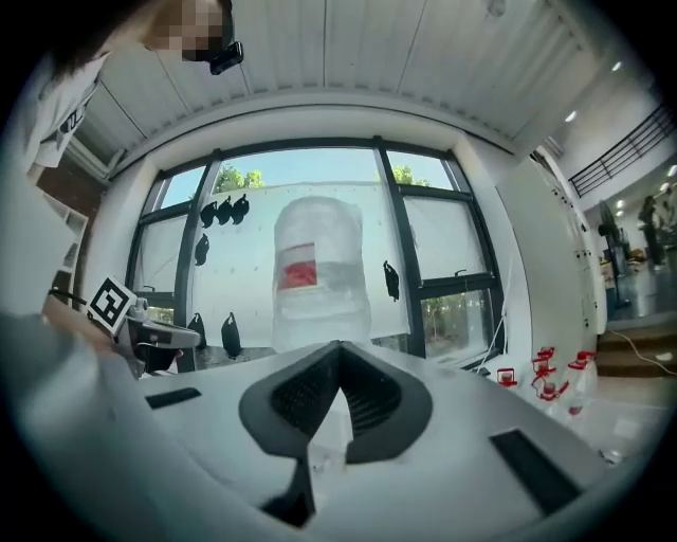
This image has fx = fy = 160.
Prompt: Depth of the bottle located at x=315, y=278 from the viewer, in cm? Roughly is fine.
Response: 34

Prompt: Depth of the spot at x=324, y=180 from the viewer, in cm? Roughly is fine.
Response: 130

Prompt: Depth of the spot at x=251, y=311 from the viewer, in cm? Roughly is fine.
Response: 102

